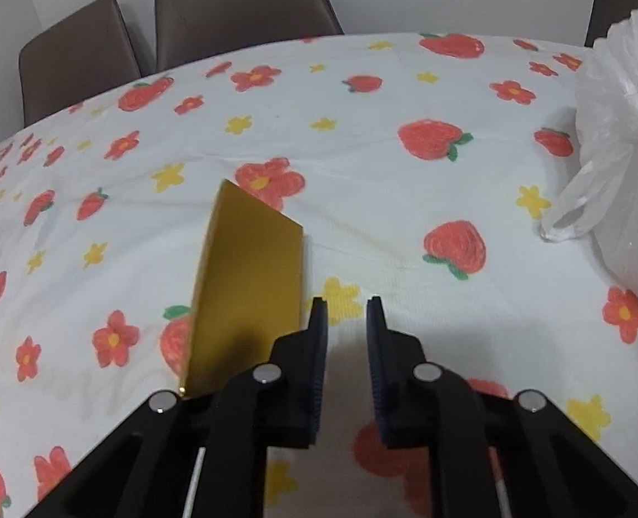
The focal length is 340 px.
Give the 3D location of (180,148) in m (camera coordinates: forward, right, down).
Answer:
(0.259, -0.118, -0.090)

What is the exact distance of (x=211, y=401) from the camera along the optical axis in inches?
3.15

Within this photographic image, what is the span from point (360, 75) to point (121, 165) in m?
0.236

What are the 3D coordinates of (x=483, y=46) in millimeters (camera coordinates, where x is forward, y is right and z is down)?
(300, 187, -241)

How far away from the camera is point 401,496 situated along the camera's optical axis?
11.1 cm

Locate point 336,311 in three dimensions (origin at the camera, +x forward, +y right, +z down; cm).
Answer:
(16.2, 0.8, 2.5)

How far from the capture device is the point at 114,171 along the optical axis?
0.857 feet

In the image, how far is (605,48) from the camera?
4.04 inches

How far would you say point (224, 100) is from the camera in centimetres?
29.3

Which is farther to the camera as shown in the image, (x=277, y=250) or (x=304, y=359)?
(x=277, y=250)

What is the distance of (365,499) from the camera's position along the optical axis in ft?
0.370

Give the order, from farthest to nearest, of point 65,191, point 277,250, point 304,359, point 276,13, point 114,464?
point 276,13 > point 65,191 > point 277,250 > point 304,359 > point 114,464

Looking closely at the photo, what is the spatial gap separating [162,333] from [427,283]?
14.1cm

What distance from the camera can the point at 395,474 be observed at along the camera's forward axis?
0.117 meters

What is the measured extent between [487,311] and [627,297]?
3.59 inches

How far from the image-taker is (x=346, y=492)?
11.6 centimetres

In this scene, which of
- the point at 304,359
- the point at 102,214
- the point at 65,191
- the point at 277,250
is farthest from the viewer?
the point at 65,191

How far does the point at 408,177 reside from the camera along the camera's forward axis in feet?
0.661

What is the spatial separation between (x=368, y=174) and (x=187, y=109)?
0.209 meters

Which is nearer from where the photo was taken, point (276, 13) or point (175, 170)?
point (175, 170)

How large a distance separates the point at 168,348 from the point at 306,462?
9.0 centimetres

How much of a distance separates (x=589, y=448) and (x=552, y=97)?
310 mm
